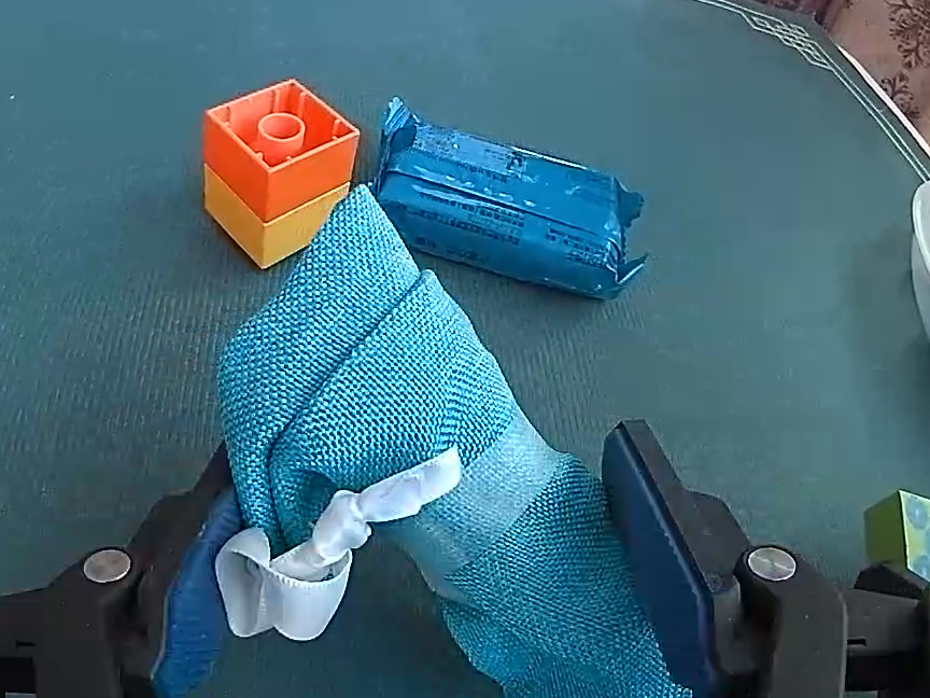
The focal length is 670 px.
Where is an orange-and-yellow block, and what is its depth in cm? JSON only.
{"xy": [276, 151], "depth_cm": 17.5}
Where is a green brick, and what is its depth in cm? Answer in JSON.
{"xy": [921, 535], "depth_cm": 12.7}
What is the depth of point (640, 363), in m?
0.202
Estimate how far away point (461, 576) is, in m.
0.097
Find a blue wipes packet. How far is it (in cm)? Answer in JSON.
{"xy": [503, 209], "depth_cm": 20.4}
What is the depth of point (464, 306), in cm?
20.1
